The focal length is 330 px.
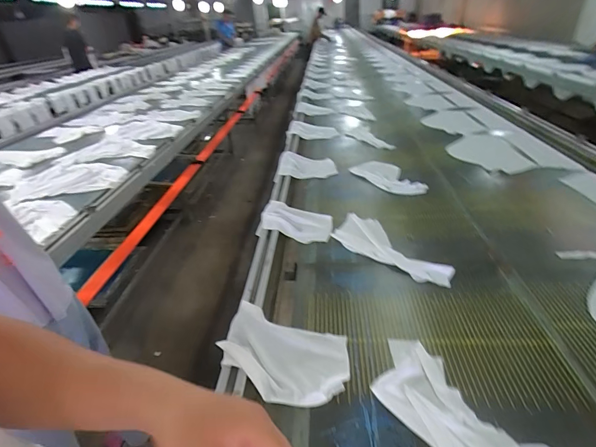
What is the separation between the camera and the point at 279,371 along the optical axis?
644 mm

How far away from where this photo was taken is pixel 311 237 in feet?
3.471

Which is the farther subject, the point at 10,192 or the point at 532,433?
the point at 10,192

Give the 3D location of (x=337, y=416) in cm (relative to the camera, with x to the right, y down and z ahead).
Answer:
(6.8, 33.2, 57.6)

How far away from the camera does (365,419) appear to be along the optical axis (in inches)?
22.52

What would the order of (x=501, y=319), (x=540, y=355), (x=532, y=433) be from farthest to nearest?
1. (x=501, y=319)
2. (x=540, y=355)
3. (x=532, y=433)

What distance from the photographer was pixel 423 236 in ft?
3.488

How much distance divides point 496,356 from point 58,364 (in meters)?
0.725

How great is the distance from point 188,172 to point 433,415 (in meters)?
2.162

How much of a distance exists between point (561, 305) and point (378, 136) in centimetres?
164.2

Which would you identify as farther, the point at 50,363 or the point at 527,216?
the point at 527,216

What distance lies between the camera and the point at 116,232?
2.271 m

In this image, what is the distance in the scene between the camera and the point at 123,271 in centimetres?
202.4

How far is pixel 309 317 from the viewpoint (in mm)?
775

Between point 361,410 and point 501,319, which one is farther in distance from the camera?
point 501,319

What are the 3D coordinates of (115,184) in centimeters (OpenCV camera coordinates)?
(-83.5, -17.8, 153.4)

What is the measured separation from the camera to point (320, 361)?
2.189 feet

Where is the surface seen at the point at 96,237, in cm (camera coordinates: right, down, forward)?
(-137.7, 9.3, 229.0)

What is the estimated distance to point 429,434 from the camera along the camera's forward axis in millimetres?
543

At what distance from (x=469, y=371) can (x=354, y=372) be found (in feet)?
0.738

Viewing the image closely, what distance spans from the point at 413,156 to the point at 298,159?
53.6 centimetres

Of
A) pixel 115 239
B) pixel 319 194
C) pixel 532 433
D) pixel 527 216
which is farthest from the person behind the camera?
pixel 115 239

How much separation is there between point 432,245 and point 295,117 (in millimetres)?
1676
